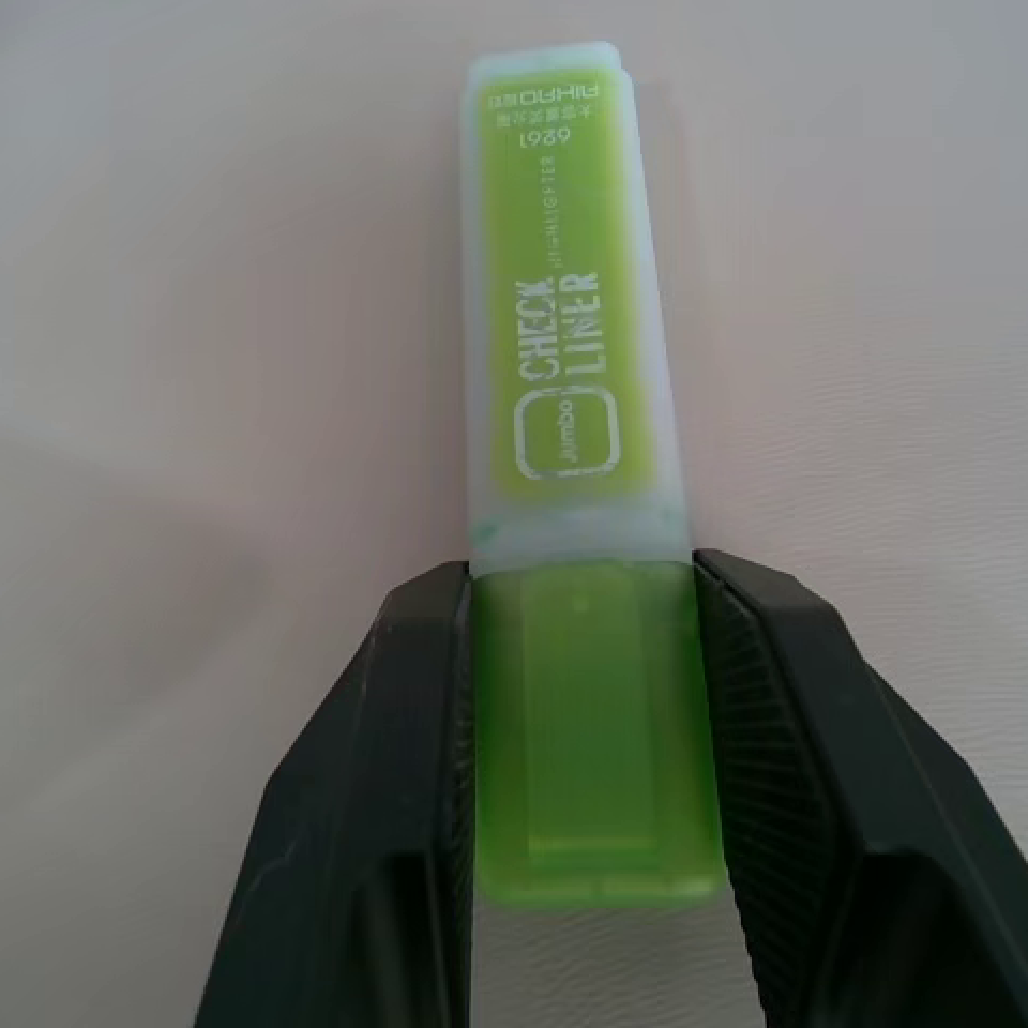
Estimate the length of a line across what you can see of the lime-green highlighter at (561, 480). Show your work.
True span ~ 2.3 cm
Edge pixels: (469, 490), (677, 469)
Span in pixels = sqrt((677 - 469)**2 + (490 - 469)**2) = 209 px
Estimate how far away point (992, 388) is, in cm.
10.6
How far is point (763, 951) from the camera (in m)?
0.07
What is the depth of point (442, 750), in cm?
6.3
